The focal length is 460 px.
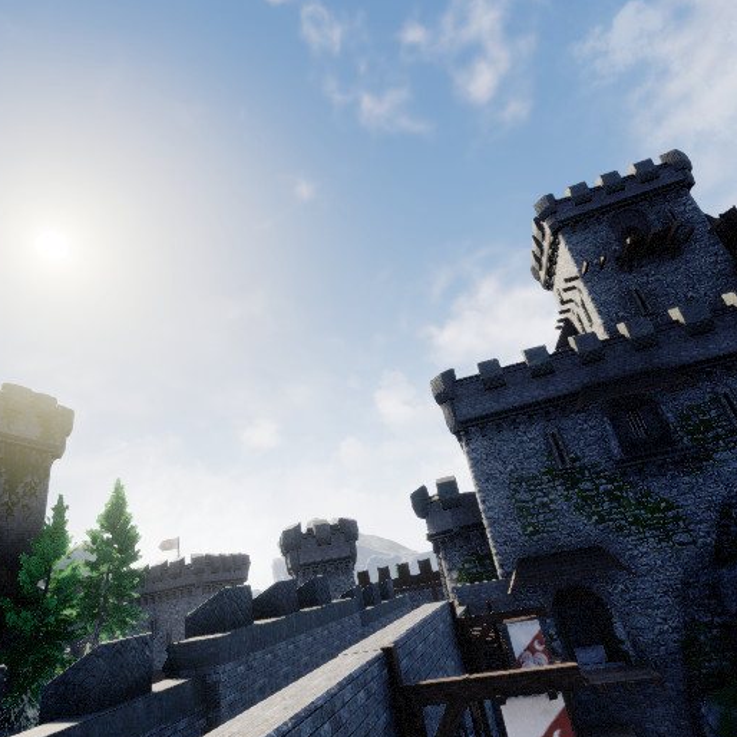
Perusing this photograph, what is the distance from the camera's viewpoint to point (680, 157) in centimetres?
3758

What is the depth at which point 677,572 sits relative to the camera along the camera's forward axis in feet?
80.7

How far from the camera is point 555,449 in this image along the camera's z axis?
1107 inches

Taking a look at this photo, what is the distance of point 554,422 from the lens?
28.8 metres

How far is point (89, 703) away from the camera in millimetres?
7468

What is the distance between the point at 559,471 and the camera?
91.0 feet

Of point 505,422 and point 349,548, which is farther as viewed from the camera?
point 349,548

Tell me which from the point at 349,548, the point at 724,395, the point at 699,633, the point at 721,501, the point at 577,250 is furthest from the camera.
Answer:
the point at 349,548

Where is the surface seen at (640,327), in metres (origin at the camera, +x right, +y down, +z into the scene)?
(16.30, -2.46, 28.49)

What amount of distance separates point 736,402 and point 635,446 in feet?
18.4

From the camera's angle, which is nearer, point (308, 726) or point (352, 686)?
point (308, 726)

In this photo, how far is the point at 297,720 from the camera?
5.30 meters

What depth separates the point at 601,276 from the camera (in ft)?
121

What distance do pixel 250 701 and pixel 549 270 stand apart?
1699 inches

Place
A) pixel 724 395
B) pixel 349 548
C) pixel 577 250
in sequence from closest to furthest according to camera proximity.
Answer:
1. pixel 724 395
2. pixel 577 250
3. pixel 349 548

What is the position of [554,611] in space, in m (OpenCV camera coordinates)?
(10.22, 13.48, 26.10)

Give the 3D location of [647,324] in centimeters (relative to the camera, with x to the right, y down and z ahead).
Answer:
(1668, -263, 2843)

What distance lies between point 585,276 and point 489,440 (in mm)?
17230

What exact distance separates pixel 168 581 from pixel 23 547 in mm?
24912

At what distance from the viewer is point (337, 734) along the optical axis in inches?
242

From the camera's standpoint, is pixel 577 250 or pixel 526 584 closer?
pixel 526 584

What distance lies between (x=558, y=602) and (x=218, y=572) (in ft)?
138

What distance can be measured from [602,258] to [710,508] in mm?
19056
